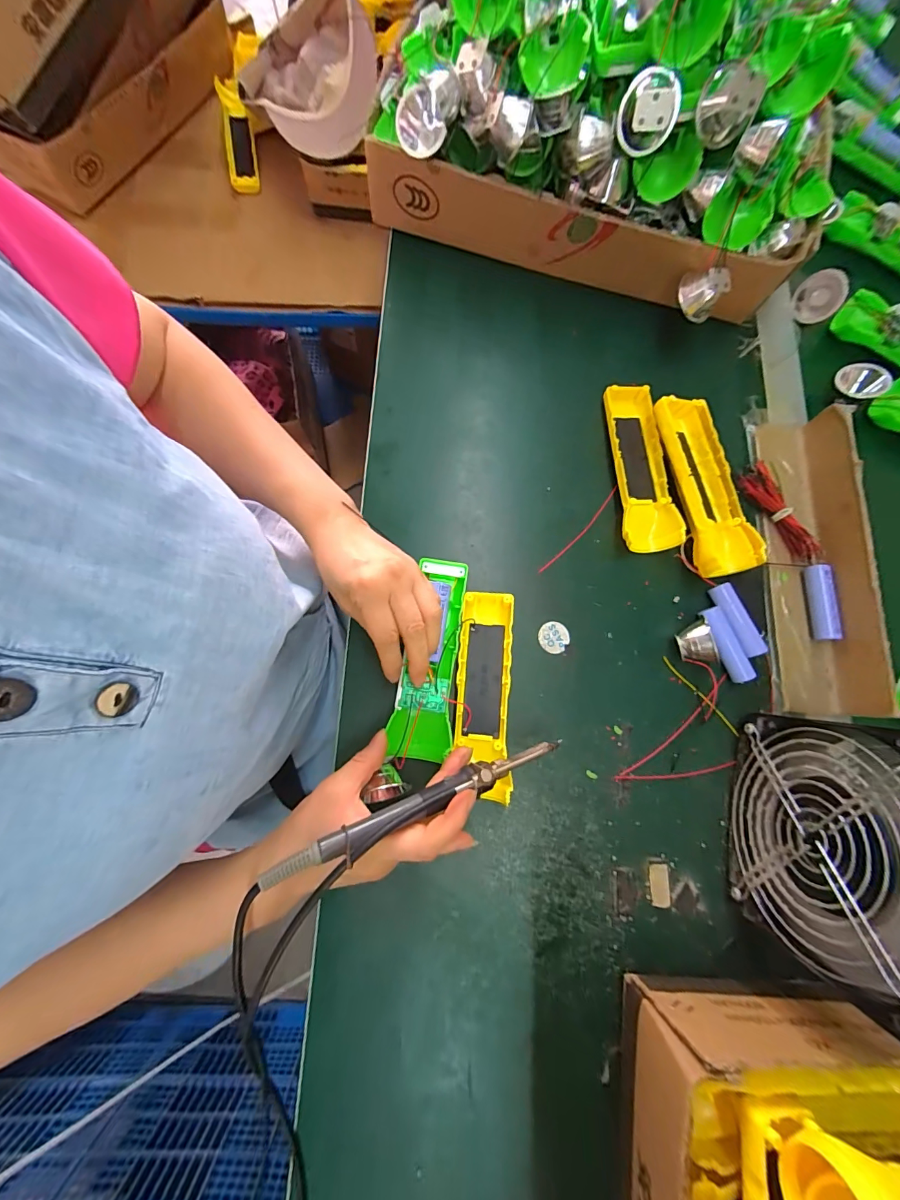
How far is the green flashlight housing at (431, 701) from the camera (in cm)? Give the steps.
Opposite edges: (435, 559), (417, 761)
Actual span across the view ≈ 16.5 cm
Span in the image = √((435 − 417)² + (761 − 559)²) = 203 px
Focal length ≈ 400 px
Depth = focal length × actual span / span in the image = 400 × 16.5 / 203 = 32.5 cm
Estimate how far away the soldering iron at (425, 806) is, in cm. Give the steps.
Opposite edges: (258, 889), (551, 742)
Actual span across the view ≈ 20.3 cm
Span in the image = √((551 − 258)² + (889 − 742)²) = 328 px
Depth = focal length × actual span / span in the image = 400 × 20.3 / 328 = 24.8 cm
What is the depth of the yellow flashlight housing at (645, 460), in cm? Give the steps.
Opposite edges: (631, 386), (656, 553)
Actual span across the view ≈ 15.7 cm
Span in the image = √((656 − 631)² + (553 − 386)²) = 169 px
Depth = focal length × actual span / span in the image = 400 × 15.7 / 169 = 37.2 cm
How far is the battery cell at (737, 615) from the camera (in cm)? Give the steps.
Opposite edges: (717, 585), (760, 657)
Actual span across the view ≈ 7.3 cm
Span in the image = √((760 − 717)² + (657 − 585)²) = 84 px
Depth = focal length × actual span / span in the image = 400 × 7.3 / 84 = 34.8 cm
